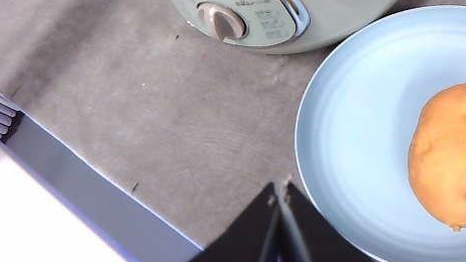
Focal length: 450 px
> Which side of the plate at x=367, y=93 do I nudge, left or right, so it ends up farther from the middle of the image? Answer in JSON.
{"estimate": "left"}
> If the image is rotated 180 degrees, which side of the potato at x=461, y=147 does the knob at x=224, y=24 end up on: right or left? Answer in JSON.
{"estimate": "right"}
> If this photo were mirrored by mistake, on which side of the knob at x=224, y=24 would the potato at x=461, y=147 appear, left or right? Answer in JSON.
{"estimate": "left"}
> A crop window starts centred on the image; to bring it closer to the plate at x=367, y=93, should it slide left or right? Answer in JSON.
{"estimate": "right"}
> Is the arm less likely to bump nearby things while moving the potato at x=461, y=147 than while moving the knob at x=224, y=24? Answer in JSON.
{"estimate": "no"}
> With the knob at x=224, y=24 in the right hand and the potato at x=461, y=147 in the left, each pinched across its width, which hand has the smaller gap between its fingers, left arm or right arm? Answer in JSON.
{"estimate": "right arm"}
